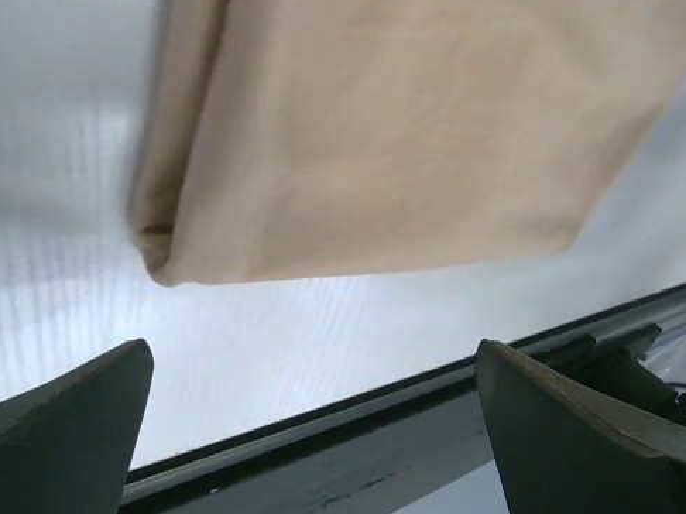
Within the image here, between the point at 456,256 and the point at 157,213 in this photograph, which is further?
the point at 456,256

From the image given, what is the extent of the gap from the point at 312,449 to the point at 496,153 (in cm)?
18.4

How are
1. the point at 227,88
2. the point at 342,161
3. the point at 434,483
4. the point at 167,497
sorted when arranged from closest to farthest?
1. the point at 227,88
2. the point at 342,161
3. the point at 167,497
4. the point at 434,483

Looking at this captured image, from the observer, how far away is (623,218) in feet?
1.194

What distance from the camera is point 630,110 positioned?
0.261m

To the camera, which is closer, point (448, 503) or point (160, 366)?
point (160, 366)

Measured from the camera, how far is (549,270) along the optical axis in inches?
13.43

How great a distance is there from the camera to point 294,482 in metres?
0.306

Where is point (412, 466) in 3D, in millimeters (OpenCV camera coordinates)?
(50, 153, 398)

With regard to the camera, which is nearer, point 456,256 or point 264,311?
point 264,311

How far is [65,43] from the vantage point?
0.397ft

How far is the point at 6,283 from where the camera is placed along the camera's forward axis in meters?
0.144

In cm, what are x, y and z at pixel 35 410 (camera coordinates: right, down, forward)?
(-5.3, 2.7, 9.1)

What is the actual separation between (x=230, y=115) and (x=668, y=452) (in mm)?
121

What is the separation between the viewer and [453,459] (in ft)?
1.451

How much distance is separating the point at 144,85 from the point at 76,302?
6.9 centimetres

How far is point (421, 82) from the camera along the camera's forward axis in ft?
0.602

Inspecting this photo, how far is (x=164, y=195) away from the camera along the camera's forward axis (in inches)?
5.99

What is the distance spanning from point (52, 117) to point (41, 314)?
6.1cm

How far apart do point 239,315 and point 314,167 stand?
0.064 meters

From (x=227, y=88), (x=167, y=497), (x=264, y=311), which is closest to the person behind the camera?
(x=227, y=88)

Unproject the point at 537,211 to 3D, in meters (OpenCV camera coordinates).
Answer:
(0.092, -0.022, 0.273)

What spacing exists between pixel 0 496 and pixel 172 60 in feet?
0.339
